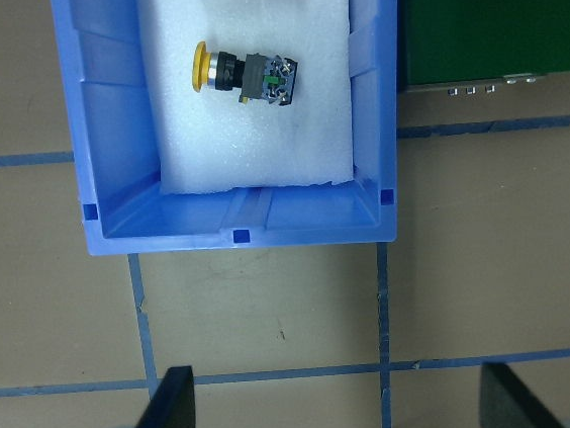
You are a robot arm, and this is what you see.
true distance the yellow button at column 245, row 73 to the spot at column 161, row 37: 3.1 inches.
range the spot at column 138, row 156 to the spot at column 126, row 10: 4.3 inches.
spatial distance the spot at column 274, row 13 to the spot at column 503, row 325: 14.6 inches.
